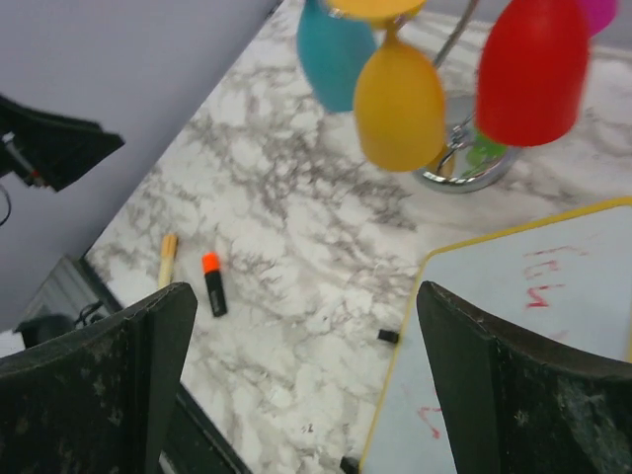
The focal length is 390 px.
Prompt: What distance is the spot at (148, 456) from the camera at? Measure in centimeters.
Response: It's 10.8 cm away.

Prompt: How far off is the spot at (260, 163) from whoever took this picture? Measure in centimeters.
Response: Its depth is about 68.2 cm.

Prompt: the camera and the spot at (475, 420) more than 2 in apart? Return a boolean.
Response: True

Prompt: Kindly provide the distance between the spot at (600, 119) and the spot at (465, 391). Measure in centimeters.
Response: About 52.2 cm.

